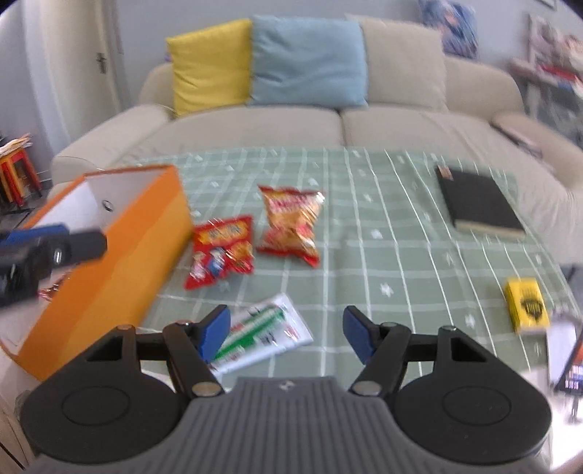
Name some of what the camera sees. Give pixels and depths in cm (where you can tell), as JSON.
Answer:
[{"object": "red snack bag", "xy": [222, 251], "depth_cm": 32.4}, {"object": "orange box", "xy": [120, 255], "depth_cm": 24.4}, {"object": "beige sofa", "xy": [328, 124], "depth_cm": 75.4}, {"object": "black notebook", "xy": [477, 204], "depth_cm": 39.2}, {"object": "white-and-green packet", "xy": [262, 332], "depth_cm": 26.1}, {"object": "small yellow box", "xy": [527, 305]}]

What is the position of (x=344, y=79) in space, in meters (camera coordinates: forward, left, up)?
(0.823, -0.198, 0.585)

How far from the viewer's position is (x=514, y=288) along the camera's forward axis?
0.816 feet

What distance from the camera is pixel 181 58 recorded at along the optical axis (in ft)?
3.00

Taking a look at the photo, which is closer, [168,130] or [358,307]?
[358,307]

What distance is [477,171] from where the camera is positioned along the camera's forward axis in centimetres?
51.5

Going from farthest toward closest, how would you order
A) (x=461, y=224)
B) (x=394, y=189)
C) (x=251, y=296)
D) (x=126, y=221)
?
1. (x=394, y=189)
2. (x=461, y=224)
3. (x=251, y=296)
4. (x=126, y=221)

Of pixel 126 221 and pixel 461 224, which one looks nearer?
pixel 126 221

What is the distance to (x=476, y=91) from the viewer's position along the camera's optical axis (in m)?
0.88

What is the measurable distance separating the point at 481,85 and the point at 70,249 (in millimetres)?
1469

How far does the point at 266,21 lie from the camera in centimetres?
80.0

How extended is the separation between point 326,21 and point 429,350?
116.3cm

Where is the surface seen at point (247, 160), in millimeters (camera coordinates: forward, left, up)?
(593, 90, 191)

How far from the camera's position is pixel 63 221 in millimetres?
336

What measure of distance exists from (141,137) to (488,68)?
1.62 metres

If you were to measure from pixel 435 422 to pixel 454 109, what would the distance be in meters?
1.28

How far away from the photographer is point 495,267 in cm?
30.0

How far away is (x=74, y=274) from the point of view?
0.602 feet
